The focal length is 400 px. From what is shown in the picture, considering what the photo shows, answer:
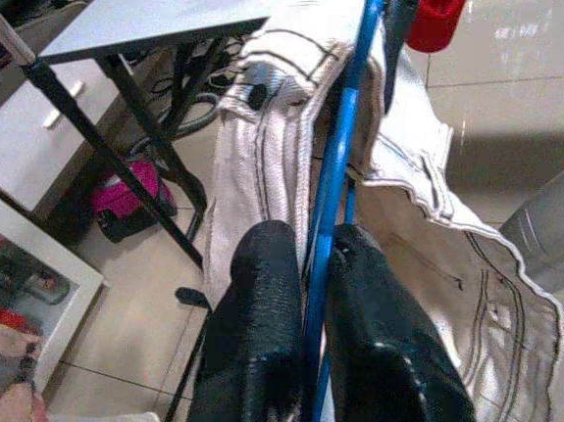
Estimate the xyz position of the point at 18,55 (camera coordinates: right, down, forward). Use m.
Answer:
(-0.327, -0.193, 0.480)

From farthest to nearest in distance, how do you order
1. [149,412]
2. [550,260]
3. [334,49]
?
1. [149,412]
2. [550,260]
3. [334,49]

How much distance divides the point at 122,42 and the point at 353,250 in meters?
0.56

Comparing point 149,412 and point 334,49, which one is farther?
point 149,412

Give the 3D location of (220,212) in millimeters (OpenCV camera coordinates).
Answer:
(-21, 1, 135)

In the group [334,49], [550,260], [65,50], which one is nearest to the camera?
[334,49]

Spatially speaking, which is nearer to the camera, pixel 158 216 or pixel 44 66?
pixel 44 66

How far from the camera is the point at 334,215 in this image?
0.296 feet

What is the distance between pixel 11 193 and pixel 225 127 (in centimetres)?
96.0

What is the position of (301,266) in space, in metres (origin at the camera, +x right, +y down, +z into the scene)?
(0.005, 0.014, 0.098)

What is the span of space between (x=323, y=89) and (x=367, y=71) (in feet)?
0.04

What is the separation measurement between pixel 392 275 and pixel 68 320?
3.745ft

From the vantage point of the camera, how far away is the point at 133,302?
3.500ft

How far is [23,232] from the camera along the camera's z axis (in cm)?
88.7

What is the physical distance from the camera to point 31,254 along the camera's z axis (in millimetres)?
909

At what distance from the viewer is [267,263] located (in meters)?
0.07

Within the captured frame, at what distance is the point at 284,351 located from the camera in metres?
0.06

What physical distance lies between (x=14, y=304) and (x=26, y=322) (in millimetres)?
62

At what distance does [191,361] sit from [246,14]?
77.5cm

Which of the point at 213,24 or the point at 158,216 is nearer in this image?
the point at 213,24

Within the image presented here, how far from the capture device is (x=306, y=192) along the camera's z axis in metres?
0.11

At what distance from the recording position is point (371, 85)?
4.35 inches

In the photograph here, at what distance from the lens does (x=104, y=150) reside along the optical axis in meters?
0.61
